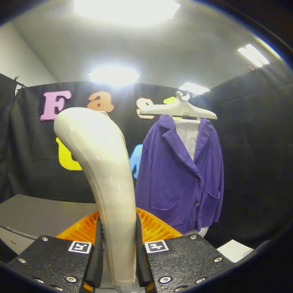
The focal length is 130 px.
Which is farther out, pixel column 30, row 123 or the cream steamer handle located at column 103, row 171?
pixel column 30, row 123

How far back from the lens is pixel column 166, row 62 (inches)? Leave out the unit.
80.5

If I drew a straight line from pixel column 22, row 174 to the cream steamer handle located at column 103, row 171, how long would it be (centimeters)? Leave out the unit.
101.2

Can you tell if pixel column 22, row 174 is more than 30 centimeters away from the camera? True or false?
true

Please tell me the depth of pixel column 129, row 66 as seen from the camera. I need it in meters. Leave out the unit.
2.145

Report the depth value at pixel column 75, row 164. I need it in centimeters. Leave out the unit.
81.4

